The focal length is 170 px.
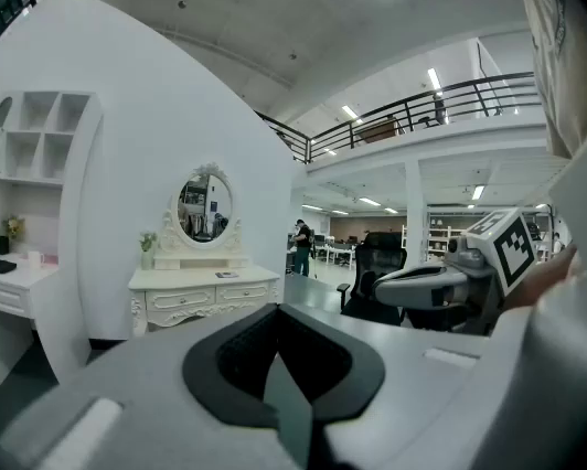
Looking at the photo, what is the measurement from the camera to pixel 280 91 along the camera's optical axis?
174.79 inches

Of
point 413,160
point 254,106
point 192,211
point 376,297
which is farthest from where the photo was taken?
point 254,106

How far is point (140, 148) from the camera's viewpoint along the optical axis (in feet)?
2.826

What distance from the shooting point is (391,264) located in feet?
5.274

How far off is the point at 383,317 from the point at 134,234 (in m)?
2.108

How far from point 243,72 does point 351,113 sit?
385.0cm

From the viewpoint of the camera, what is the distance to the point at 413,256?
96.44 inches

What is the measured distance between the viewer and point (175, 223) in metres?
1.089

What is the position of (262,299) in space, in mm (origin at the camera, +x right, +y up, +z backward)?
(-226, -480, -1176)

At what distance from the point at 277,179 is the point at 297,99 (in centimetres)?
448.1

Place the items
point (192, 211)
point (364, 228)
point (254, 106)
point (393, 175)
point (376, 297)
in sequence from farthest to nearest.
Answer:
1. point (364, 228)
2. point (254, 106)
3. point (393, 175)
4. point (192, 211)
5. point (376, 297)

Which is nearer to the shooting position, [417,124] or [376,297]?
[376,297]

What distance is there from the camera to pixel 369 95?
13.237 ft

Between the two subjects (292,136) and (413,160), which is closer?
(413,160)

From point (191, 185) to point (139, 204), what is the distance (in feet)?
1.419

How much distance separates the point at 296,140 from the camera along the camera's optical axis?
428.1 cm

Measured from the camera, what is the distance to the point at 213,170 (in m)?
1.241

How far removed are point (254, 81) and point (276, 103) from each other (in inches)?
46.09

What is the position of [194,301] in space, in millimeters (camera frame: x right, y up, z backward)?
(-584, -412, -868)

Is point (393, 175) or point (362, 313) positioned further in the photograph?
point (393, 175)

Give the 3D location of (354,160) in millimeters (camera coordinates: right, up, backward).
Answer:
(1395, 1648, -3434)

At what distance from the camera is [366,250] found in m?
1.765

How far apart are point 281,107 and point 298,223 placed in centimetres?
413.5
